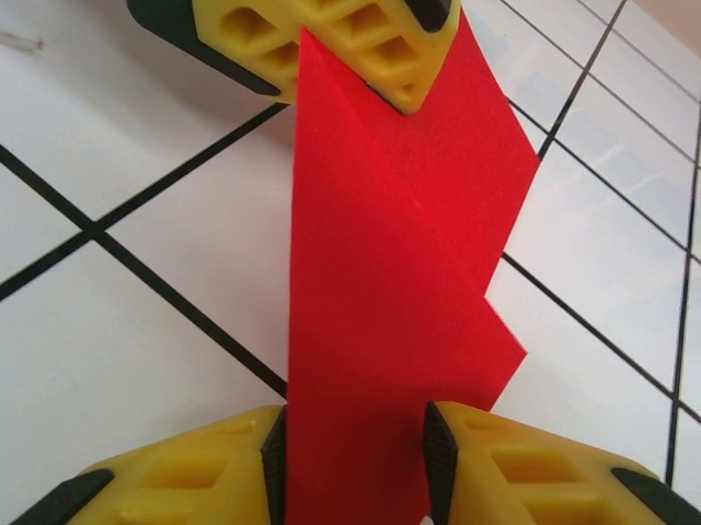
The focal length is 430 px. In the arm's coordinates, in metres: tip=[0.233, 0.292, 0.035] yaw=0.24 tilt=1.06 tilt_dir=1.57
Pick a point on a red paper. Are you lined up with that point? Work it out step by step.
Red paper: at (390, 240)
Going straight down, the gripper lands at: (359, 426)
Gap right in the picture ≈ -0.001 m
Gap up in the picture ≈ 0.035 m
Picture right, in the arm's axes = (cos(yaw), sin(yaw)) = (cos(0.24), sin(0.24)) = (0.971, 0.238)
Picture up, in the arm's axes = (-sin(yaw), cos(yaw)) = (-0.238, 0.971)
Move = gap right × picture right + gap up × picture up = -0.001 × (0.971, 0.238) + 0.035 × (-0.238, 0.971) = (-0.009, 0.034) m
Target = tip + move = (0.233, 0.292) + (-0.009, 0.034) = (0.224, 0.326) m
Distance to move = √((-0.009)² + 0.034²) = 0.035 m
Lined up (within 0.02 m)? 0.035 ≥ 0.02, so no
